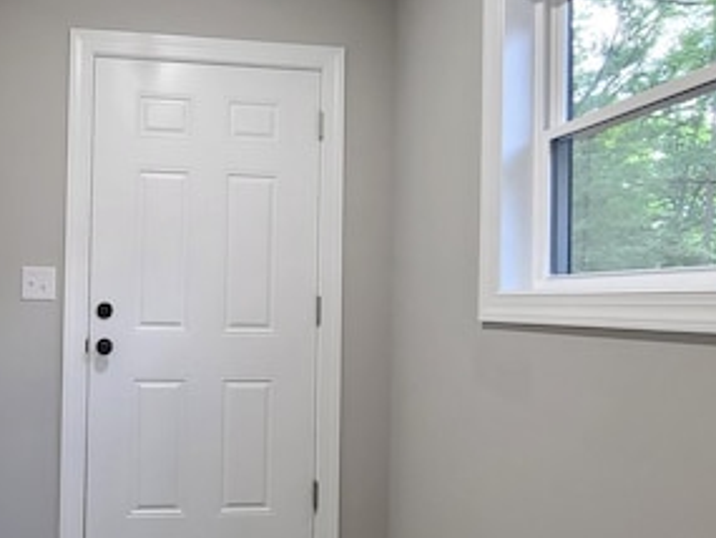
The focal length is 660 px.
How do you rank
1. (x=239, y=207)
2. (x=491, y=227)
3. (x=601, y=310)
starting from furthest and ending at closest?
(x=239, y=207), (x=491, y=227), (x=601, y=310)

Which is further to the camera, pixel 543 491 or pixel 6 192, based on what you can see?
pixel 6 192

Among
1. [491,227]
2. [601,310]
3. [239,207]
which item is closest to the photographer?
[601,310]

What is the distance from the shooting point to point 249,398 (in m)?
2.54

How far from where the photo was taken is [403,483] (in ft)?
8.47

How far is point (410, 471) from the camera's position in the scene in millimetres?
2534

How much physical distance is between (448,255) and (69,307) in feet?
4.48

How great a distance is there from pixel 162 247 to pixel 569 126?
1397mm

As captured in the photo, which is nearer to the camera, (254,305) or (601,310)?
(601,310)

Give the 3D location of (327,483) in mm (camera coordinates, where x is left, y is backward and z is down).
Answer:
(143, -2598, 849)

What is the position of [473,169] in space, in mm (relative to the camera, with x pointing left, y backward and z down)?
(-328, -2251, -308)

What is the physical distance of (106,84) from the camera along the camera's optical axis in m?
2.37

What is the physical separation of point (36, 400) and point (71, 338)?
27cm

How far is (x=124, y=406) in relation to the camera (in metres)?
2.35

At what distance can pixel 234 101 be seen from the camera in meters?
2.56

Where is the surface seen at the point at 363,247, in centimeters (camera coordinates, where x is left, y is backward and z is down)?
(1, -271, -8)

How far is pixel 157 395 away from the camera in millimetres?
2401

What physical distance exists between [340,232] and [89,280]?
3.29 ft

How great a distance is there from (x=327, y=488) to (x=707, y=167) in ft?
5.47

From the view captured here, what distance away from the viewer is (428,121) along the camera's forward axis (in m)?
2.54

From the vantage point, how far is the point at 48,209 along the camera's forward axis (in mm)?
2263

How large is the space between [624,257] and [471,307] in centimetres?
48
